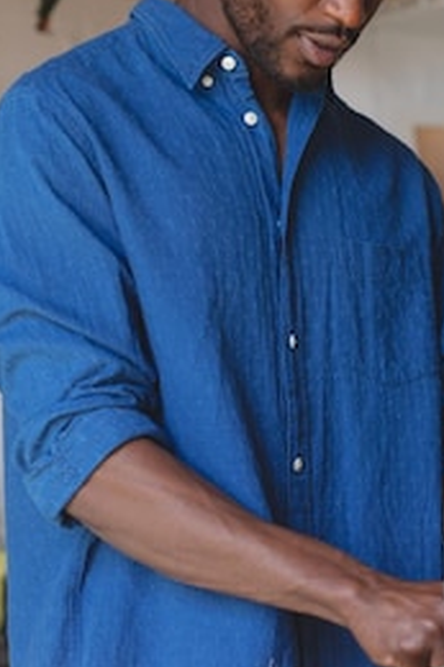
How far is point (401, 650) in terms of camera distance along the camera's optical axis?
1.49 metres

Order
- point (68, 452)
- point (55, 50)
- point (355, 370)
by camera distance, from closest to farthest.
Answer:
point (68, 452) → point (355, 370) → point (55, 50)

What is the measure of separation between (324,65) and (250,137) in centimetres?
14

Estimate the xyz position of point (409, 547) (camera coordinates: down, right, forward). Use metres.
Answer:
(0.21, 0.18, 2.17)

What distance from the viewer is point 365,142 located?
91.7 inches

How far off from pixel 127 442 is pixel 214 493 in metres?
0.08

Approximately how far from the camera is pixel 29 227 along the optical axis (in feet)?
6.47

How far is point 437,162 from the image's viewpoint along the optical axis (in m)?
4.60

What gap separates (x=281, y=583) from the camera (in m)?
1.71

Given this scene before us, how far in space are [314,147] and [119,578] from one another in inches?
20.1

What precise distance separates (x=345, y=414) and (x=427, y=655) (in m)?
0.66

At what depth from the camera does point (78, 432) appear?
1.82 metres

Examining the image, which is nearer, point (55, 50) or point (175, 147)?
point (175, 147)

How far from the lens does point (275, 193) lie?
7.14ft

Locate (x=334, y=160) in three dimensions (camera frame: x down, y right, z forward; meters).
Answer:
(-0.18, 0.12, 2.26)

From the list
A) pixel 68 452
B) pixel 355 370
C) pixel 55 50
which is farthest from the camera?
pixel 55 50

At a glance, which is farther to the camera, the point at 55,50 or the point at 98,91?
the point at 55,50

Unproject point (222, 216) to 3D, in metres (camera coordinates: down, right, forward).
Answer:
(-0.11, 0.00, 2.10)

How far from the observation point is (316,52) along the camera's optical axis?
2.05 metres

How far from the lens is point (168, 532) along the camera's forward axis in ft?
5.90

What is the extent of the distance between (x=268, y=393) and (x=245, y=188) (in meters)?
0.21

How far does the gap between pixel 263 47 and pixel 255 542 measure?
1.86 ft

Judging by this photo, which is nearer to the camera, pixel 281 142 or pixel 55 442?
pixel 55 442
